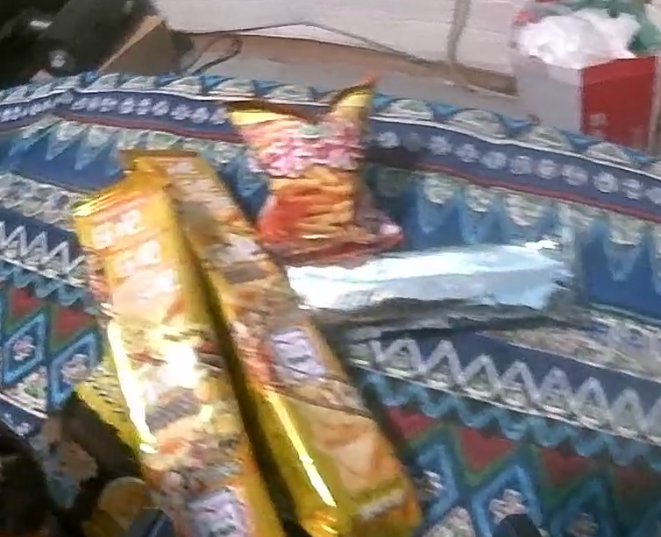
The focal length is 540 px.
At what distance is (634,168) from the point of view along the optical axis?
0.245 meters

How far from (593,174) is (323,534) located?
0.211 m

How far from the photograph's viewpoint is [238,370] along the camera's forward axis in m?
0.196

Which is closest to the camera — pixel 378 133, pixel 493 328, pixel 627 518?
pixel 627 518

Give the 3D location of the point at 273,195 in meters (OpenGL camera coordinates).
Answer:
(-0.024, 0.032, -0.230)

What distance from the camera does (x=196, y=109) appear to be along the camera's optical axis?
31.4 centimetres

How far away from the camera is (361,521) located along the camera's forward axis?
16.8 centimetres

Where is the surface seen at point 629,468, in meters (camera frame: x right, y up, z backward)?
(0.129, -0.079, -0.194)

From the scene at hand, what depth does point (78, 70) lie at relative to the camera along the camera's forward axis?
845 mm

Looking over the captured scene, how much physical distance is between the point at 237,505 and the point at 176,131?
0.227m

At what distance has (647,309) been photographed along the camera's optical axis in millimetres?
224

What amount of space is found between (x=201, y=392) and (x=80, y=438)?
0.064 meters

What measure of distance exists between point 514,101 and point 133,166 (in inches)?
28.20

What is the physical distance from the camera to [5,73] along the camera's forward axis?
2.736ft

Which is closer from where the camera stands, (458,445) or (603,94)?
(458,445)

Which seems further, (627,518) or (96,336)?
(96,336)

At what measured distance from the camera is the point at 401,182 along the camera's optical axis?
27.1 cm

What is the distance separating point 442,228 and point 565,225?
61 millimetres

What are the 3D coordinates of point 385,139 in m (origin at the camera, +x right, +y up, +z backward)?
(0.028, 0.069, -0.280)

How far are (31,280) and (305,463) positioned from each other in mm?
200

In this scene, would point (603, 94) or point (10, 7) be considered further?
point (10, 7)

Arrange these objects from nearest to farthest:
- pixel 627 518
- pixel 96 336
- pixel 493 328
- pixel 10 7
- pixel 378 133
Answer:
pixel 627 518 → pixel 493 328 → pixel 96 336 → pixel 378 133 → pixel 10 7

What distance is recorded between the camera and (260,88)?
30.6 centimetres
